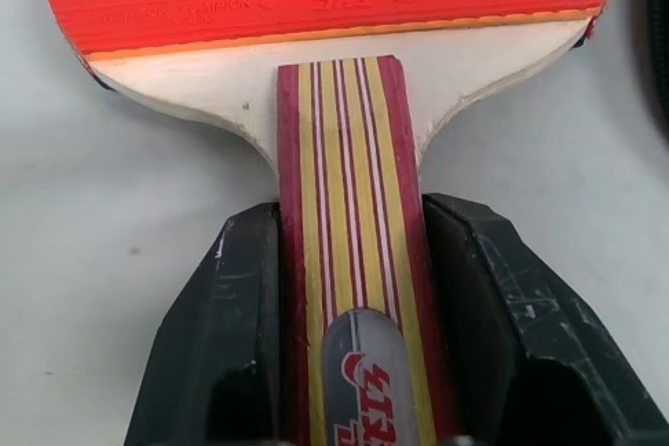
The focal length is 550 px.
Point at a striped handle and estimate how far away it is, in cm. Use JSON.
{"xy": [372, 394], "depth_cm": 7.7}
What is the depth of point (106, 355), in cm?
9.7
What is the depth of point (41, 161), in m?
0.119
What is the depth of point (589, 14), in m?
0.122
